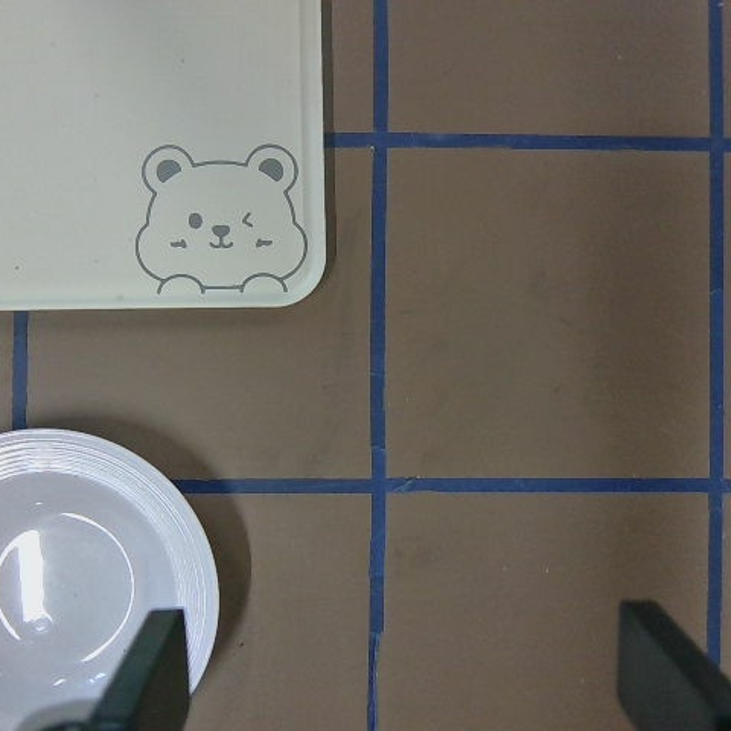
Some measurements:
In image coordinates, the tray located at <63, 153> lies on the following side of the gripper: left.
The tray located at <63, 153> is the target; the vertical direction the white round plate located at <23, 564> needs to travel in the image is up.
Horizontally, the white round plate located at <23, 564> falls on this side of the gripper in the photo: left
